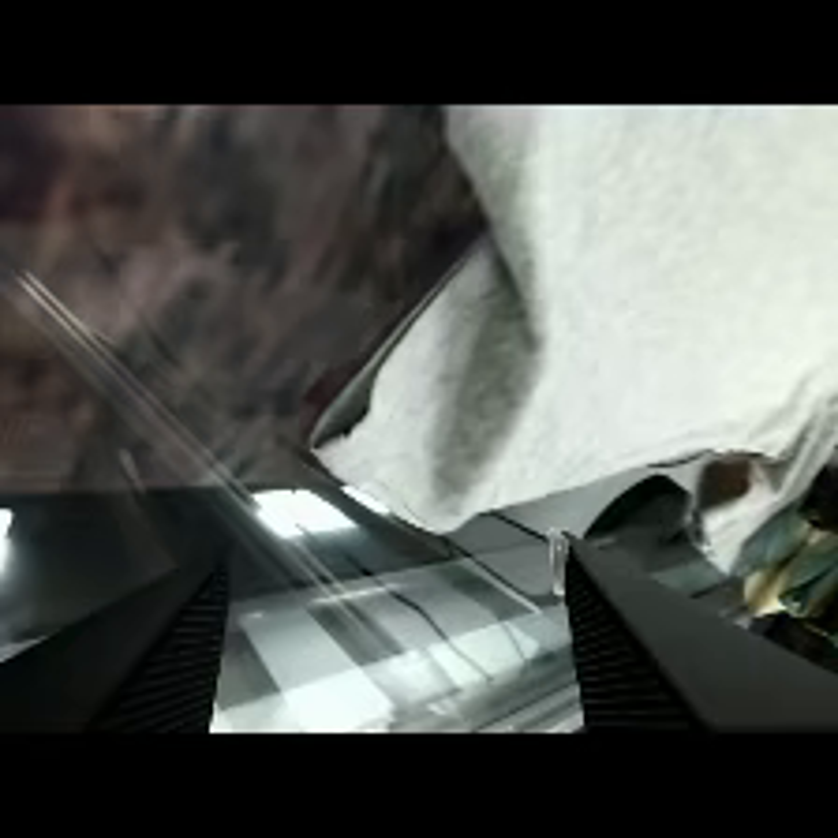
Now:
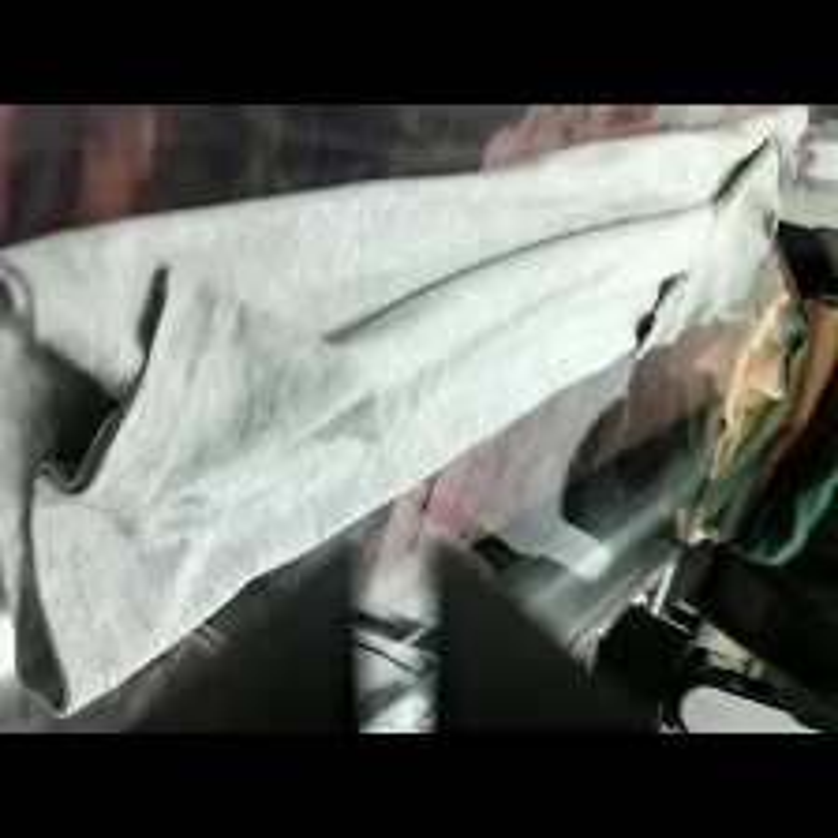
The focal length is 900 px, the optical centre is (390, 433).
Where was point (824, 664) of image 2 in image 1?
out of view
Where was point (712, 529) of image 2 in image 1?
[793, 602]
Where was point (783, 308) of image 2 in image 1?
out of view
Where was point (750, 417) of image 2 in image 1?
out of view
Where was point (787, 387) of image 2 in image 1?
out of view
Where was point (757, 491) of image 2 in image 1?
out of view
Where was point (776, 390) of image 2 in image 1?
out of view
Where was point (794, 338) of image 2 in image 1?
out of view
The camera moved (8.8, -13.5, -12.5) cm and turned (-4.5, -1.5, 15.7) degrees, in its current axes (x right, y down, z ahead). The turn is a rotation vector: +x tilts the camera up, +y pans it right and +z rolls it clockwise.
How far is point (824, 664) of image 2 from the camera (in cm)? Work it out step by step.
Match in image 1: out of view, so can't triangulate
Depth by eye ≈ 170.0 cm
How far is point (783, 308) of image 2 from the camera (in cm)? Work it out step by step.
Match in image 1: out of view, so can't triangulate
Depth by eye ≈ 93.7 cm
